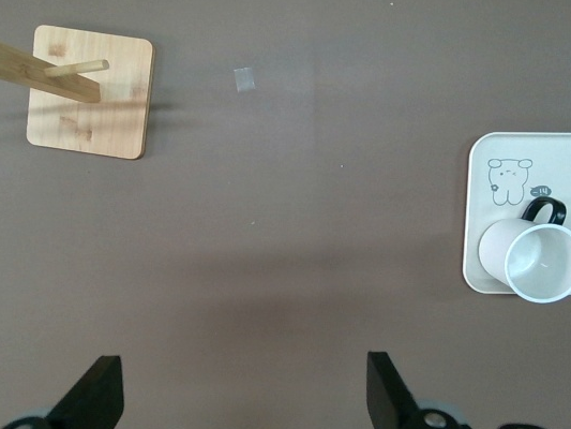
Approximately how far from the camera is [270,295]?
0.589 metres

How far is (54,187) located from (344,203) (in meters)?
0.407

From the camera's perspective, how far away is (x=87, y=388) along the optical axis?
124 millimetres

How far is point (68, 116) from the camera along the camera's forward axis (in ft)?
1.813

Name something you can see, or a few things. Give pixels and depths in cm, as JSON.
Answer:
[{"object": "tray", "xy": [479, 202], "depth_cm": 57.0}, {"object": "cup", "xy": [542, 261], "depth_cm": 57.3}]

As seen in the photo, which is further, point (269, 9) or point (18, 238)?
point (18, 238)

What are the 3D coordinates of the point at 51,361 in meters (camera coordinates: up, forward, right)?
(-0.218, 0.604, -0.346)

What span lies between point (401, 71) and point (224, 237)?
1.074 feet

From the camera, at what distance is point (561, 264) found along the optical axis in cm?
53.1

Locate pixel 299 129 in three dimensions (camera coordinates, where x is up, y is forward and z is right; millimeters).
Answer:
(115, 560, 18)

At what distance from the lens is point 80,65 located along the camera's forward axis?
1.332ft

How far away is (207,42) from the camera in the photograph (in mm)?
546

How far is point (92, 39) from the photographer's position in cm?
53.9

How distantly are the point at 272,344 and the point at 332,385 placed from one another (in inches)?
4.17

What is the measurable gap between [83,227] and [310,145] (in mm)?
340

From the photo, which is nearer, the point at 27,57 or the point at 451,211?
the point at 27,57

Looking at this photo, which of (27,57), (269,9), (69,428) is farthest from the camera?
(269,9)

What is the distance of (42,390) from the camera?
0.610 metres
